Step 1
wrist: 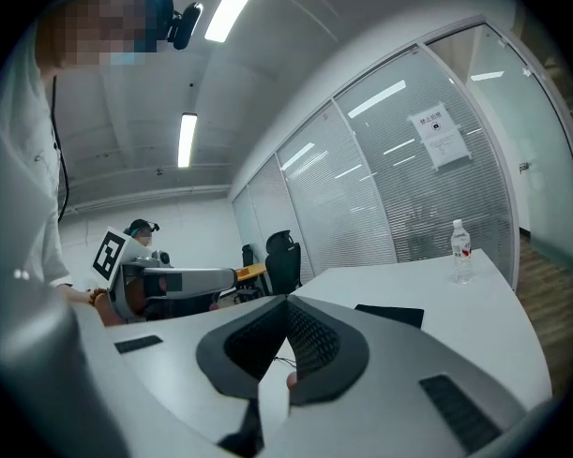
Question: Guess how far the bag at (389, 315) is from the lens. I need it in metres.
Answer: approximately 0.35 m

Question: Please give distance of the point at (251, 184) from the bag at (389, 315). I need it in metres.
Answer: approximately 2.80 m

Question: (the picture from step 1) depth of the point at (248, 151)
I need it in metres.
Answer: approximately 2.54 m

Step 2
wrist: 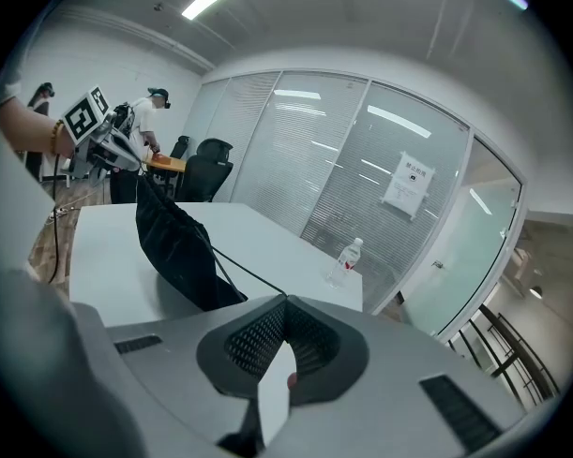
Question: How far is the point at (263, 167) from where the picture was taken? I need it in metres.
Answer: approximately 1.54 m

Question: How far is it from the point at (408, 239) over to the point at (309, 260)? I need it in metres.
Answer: approximately 1.01 m

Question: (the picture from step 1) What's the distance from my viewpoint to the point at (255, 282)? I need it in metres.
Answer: approximately 2.86 m

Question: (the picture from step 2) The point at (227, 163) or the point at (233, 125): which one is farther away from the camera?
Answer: the point at (233, 125)

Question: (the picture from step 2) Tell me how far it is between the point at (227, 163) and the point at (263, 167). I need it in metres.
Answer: approximately 0.55 m

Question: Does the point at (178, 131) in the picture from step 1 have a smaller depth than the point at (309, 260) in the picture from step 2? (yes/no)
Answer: no

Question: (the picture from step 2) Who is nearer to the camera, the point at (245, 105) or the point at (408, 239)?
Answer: the point at (408, 239)

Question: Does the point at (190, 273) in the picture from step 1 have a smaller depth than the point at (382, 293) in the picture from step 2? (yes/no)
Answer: yes

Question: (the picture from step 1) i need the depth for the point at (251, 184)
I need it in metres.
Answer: approximately 2.69 m

